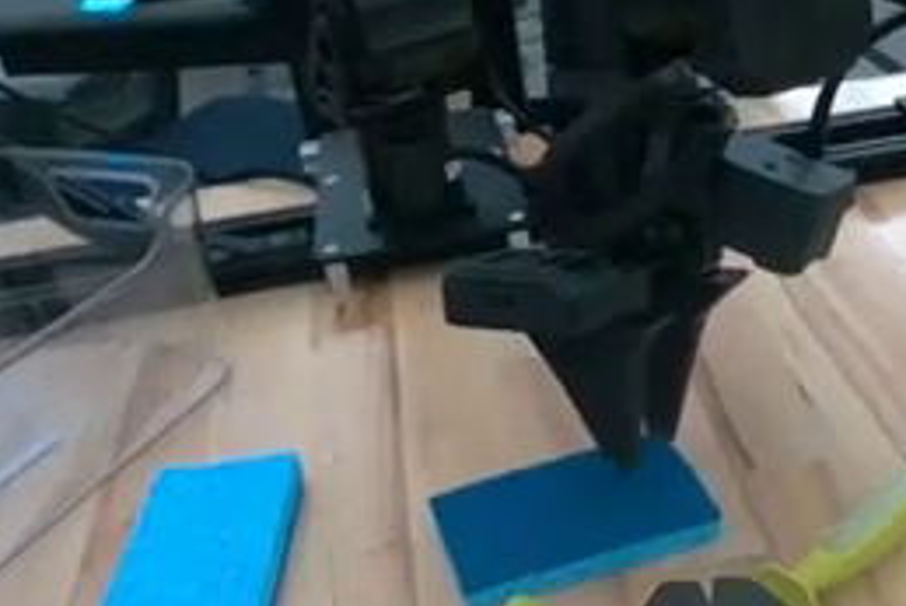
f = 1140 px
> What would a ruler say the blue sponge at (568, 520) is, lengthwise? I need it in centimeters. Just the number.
10.3
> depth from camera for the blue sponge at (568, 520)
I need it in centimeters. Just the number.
44.8
